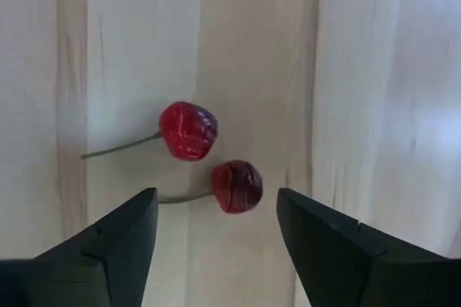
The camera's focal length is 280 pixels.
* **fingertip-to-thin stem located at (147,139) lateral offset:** left 32 mm
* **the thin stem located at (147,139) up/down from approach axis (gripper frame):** up 19 mm
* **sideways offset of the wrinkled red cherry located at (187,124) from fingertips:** left 15 mm
